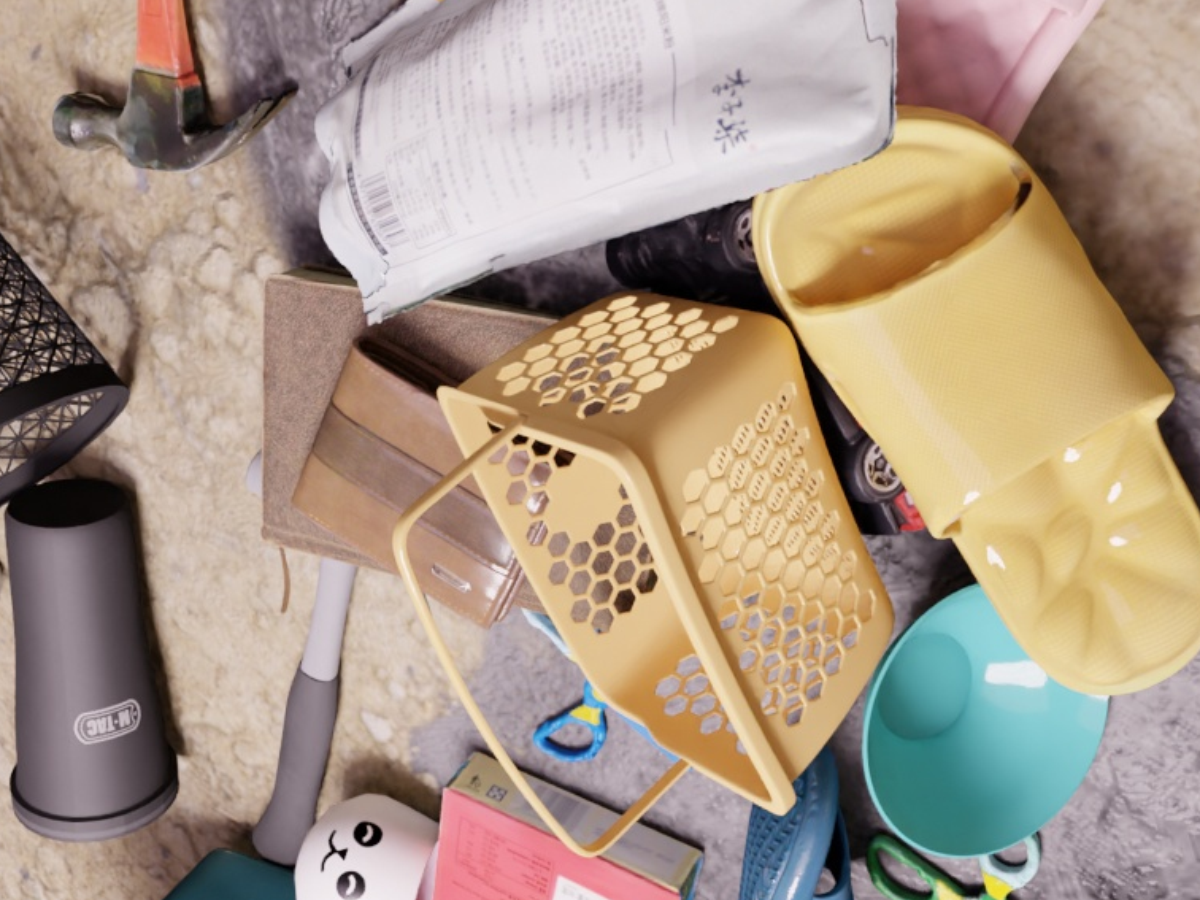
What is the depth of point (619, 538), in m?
0.50
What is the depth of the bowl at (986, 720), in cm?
62.3
